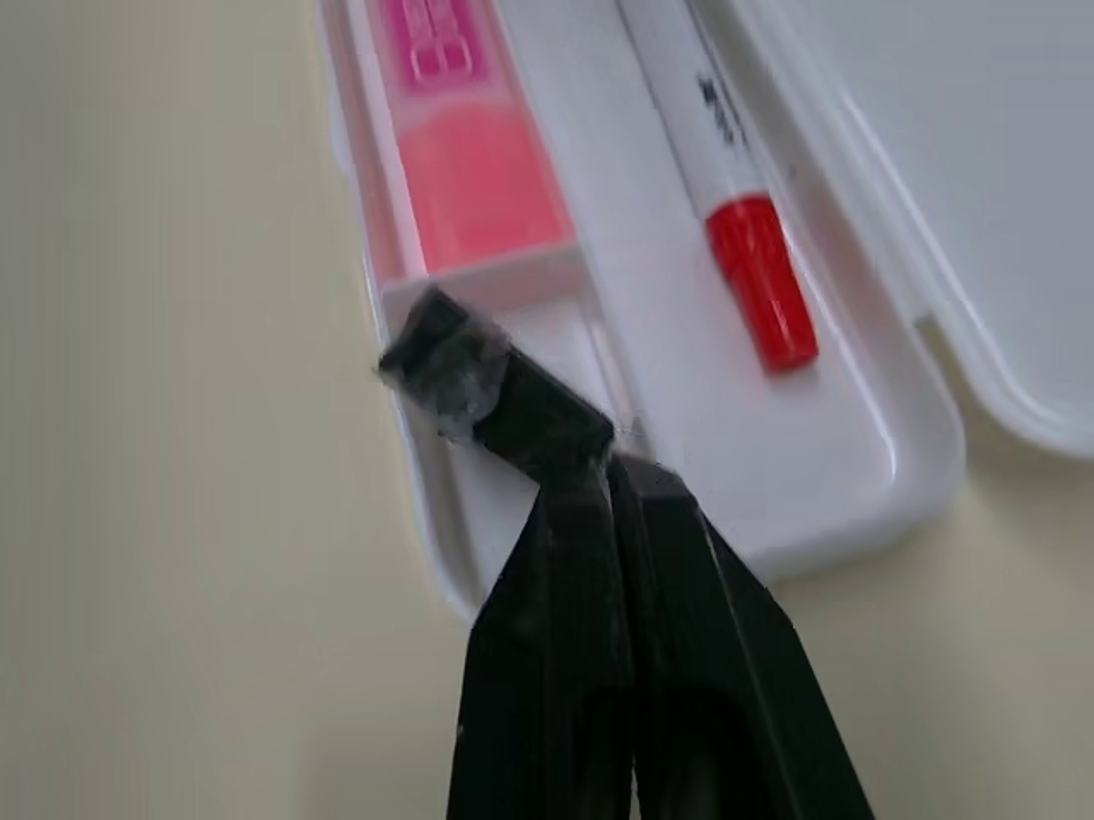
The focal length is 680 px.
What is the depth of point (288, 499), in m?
0.119
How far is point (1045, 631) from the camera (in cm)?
10.5
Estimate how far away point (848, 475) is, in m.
0.116
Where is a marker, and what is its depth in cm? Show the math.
Position in the image: (727, 188)
Opposite edges: (688, 191), (754, 165)
Apparent size = sqrt((754 - 688)^2 + (191 - 165)^2) = 71 px
Actual size: about 1.3 cm
Distance = focal length * actual size / apparent size = 680 * 1.3 / 71 = 12.5 cm
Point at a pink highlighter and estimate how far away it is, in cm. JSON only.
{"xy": [472, 187], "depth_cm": 12.5}
